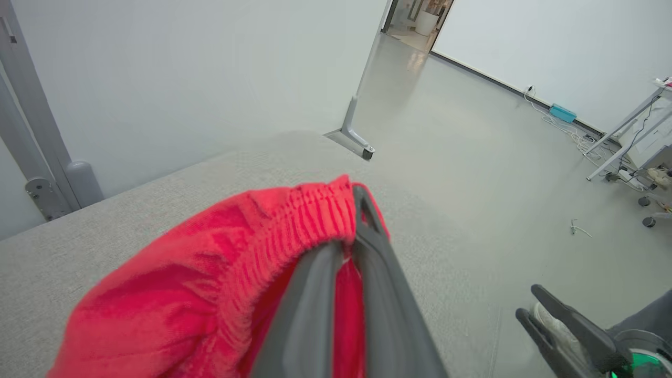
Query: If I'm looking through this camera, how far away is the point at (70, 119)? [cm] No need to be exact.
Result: Approximately 44 cm.
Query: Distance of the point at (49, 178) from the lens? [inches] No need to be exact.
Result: Approximately 18 in.
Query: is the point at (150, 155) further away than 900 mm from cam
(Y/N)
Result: N.
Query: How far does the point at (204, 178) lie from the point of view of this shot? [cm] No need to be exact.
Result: Approximately 40 cm.
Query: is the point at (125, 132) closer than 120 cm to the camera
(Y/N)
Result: Y.
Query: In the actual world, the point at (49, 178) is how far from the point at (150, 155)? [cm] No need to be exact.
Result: Approximately 18 cm.
